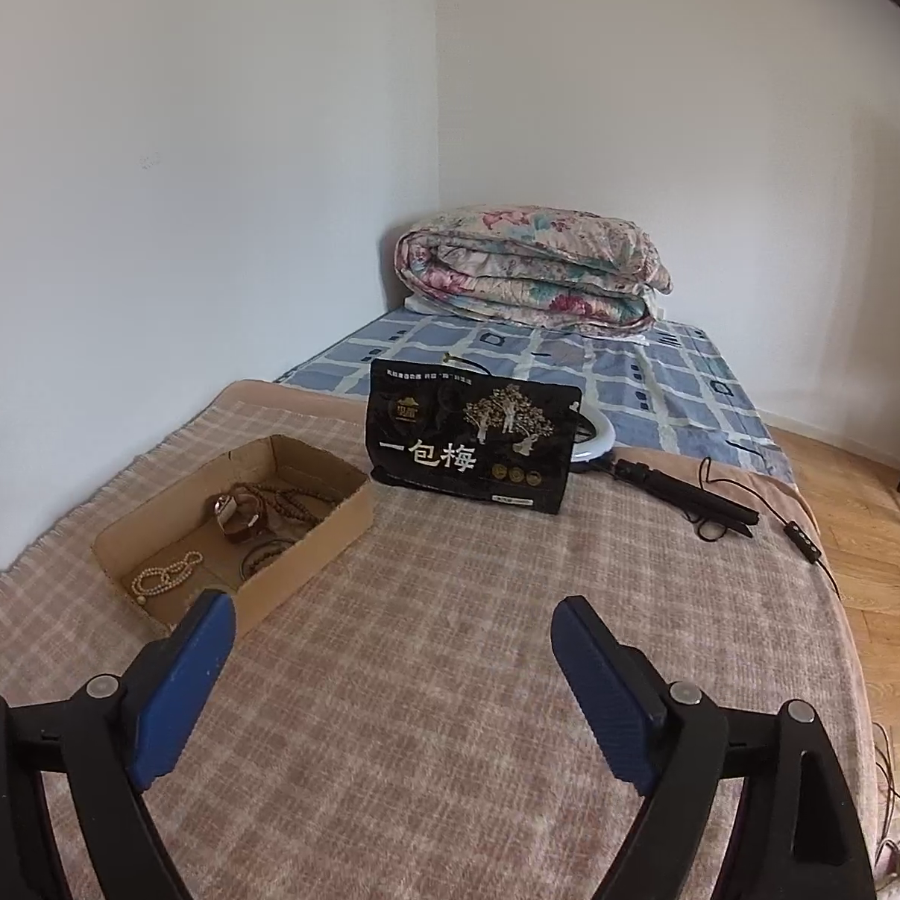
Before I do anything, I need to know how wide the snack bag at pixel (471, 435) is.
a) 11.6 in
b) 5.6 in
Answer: b
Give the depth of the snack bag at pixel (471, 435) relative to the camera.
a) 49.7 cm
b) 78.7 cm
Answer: a
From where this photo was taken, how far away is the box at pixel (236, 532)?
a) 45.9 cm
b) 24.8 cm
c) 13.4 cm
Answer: a
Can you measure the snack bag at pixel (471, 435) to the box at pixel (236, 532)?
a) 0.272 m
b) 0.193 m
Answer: a
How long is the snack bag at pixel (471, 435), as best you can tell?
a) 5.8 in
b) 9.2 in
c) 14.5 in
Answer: b
